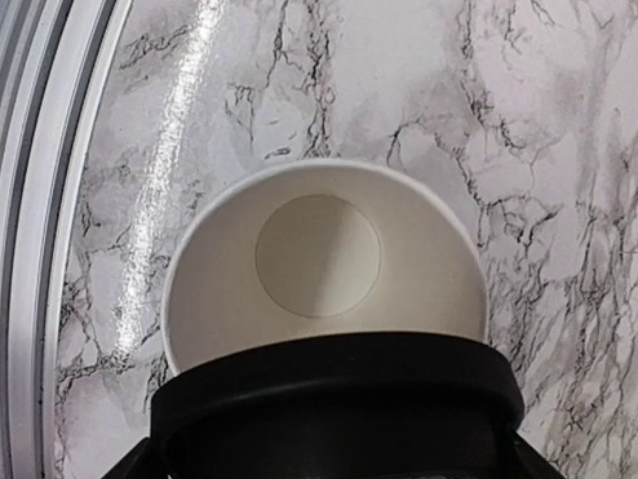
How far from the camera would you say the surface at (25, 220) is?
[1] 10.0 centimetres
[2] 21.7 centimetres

2

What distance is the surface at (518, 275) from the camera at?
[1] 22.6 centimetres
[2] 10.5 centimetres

1

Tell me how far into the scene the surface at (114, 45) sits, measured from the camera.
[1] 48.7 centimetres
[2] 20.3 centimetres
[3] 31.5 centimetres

2

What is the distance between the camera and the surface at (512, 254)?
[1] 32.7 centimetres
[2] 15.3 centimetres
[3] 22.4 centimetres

3

